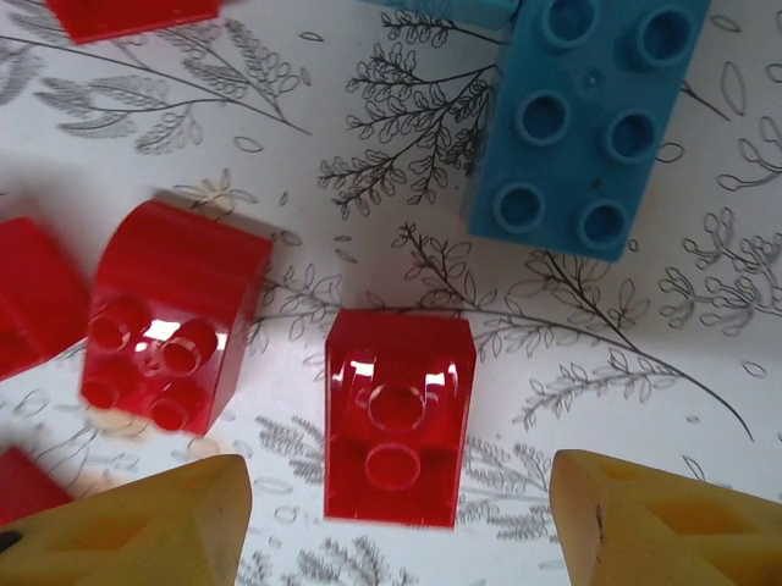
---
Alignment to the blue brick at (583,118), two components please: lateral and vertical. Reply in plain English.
1.3 inches to the right and 2.5 inches up.
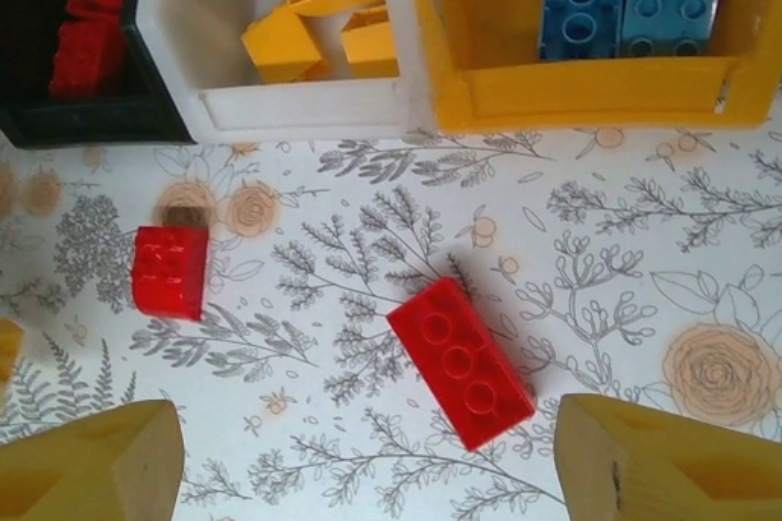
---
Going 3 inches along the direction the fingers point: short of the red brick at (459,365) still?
yes
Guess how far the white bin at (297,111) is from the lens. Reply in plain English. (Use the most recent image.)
It's roughly 10.4 inches from the lens.
